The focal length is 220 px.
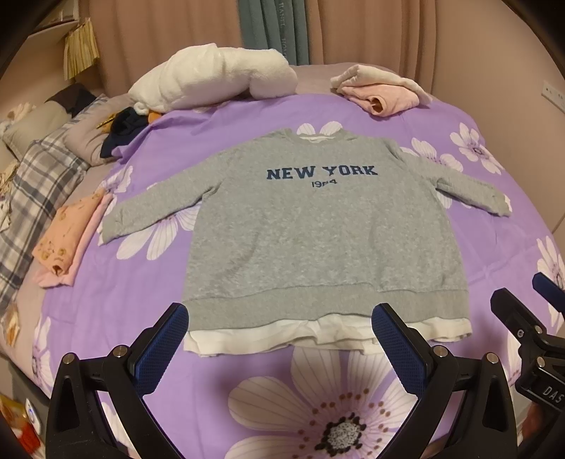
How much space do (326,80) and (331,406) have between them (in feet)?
3.312

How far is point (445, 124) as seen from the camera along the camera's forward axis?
49.3 cm

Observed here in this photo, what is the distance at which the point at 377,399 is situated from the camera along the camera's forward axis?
0.161 meters

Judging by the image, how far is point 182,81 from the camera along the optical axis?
0.419 metres

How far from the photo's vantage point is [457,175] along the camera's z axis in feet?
1.219

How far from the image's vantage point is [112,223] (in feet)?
1.155

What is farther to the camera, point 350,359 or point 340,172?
point 340,172

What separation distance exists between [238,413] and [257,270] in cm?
17.0

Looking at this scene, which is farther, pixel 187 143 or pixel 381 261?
pixel 187 143

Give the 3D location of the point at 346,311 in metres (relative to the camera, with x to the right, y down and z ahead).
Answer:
(0.070, 0.075, 0.220)

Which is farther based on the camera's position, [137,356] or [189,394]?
[189,394]

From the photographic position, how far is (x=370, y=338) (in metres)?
0.202

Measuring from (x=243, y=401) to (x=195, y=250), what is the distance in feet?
0.697

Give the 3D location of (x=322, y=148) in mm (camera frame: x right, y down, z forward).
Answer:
(92, -211, 454)

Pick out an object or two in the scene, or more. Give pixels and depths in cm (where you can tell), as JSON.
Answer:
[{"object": "small grey sweatshirt", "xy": [318, 226], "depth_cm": 30.0}, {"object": "white rolled blanket", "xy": [215, 75], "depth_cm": 41.7}, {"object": "folded pink garment", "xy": [385, 91], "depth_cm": 44.7}, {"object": "purple flowered bedsheet", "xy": [494, 218]}, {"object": "plaid blanket", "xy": [35, 191]}]

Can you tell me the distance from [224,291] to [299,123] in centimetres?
47.7

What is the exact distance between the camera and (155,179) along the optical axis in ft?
1.476

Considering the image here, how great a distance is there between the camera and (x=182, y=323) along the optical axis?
9.7 cm
